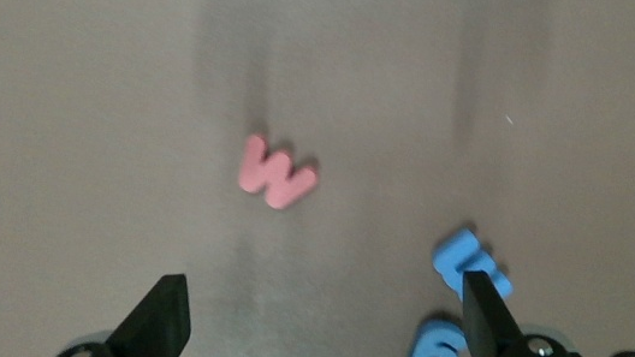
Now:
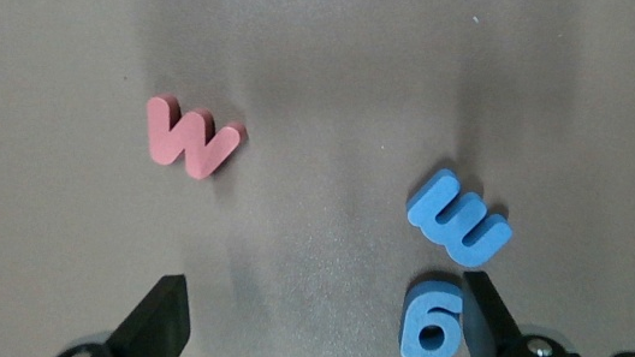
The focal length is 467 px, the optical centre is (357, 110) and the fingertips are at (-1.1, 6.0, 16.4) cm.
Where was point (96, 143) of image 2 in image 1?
[191, 165]
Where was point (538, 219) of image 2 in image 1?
[533, 280]
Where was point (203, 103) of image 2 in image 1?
[289, 147]
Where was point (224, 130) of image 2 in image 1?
[304, 171]
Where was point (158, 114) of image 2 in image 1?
[252, 149]
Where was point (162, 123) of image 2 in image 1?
[255, 157]
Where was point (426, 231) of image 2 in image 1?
[445, 276]
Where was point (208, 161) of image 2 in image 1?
[285, 195]
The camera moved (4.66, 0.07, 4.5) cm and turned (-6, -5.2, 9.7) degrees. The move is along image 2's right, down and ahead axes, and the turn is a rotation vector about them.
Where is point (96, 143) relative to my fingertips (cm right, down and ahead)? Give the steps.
Same point in image 1: (191, 165)
Lens distortion: small
With the camera's turn undone = (191, 165) rotated by (6, 5.2, -9.7) degrees = (246, 138)
Shift in x = 246 − 96 = 150 px
Pixels from centre = 246 − 357 = -111 px
Depth = (focal length × move right − pixels from centre × move ahead) ÷ shift = (467 × 4.66 − (-111) × 4.5) ÷ 150 = (2176.22 − (-499.5)) ÷ 150 = 2675.72 ÷ 150 = 17.8 cm
Right of the camera = (x − centre x) × depth ÷ focal length = (96 − 357) × 17.8 ÷ 467 = -9.9 cm
Down from the camera = (y − centre y) × depth ÷ focal length = (143 − 110) × 17.8 ÷ 467 = 1.3 cm
Offset = (right, down, depth) − fingertips = (-9.9, 1.3, 17.8) − (-1.1, 6.0, 16.4) = (-8.8, -4.7, 1.4) cm
Would closing now pinch that exact spot? no
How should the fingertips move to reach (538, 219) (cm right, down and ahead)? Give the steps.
Same point in image 1: (533, 280)
Lens distortion: small
With the camera's turn undone = (533, 280) rotated by (6, 5.2, -9.7) degrees = (600, 197)
Shift in x = 600 − 538 = 62 px
Pixels from centre = 600 − 357 = 243 px
Depth = (focal length × move right − pixels from centre × move ahead) ÷ shift = (467 × 4.66 − 243 × 4.5) ÷ 62 = (2176.22 − 1093.5) ÷ 62 = 1082.72 ÷ 62 = 17.5 cm
Right of the camera = (x − centre x) × depth ÷ focal length = (538 − 357) × 17.5 ÷ 467 = 6.8 cm
Down from the camera = (y − centre y) × depth ÷ focal length = (219 − 110) × 17.5 ÷ 467 = 4.1 cm
Offset = (right, down, depth) − fingertips = (6.8, 4.1, 17.5) − (-1.1, 6.0, 16.4) = (7.9, -1.9, 1.1) cm
Would closing now pinch that exact spot? no
